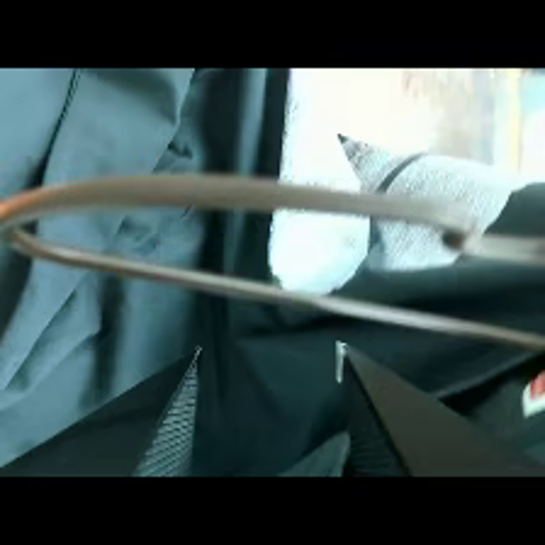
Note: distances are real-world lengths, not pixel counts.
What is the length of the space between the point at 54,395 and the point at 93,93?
0.147 meters

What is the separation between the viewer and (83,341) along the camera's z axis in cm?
29.0

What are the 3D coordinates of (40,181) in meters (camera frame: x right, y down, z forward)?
(-0.098, -0.046, 0.269)

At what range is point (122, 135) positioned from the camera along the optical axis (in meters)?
0.292

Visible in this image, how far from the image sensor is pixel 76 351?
0.288 metres

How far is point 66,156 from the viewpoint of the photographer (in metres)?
0.273

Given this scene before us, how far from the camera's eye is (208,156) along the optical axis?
1.074 feet

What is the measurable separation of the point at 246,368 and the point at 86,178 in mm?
134

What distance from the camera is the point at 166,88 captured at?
301mm

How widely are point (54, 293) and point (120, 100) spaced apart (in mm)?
101

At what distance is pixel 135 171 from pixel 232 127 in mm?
67

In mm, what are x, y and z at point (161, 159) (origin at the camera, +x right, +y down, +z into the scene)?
(-49, -65, 309)

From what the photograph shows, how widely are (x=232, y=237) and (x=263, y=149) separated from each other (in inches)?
2.18

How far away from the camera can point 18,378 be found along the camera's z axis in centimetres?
26.0

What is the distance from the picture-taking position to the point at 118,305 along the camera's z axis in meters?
0.298

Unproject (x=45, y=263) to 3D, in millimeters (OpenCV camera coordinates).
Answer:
(-93, -8, 261)

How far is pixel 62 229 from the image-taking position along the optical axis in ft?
0.899

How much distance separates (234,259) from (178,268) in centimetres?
3.5
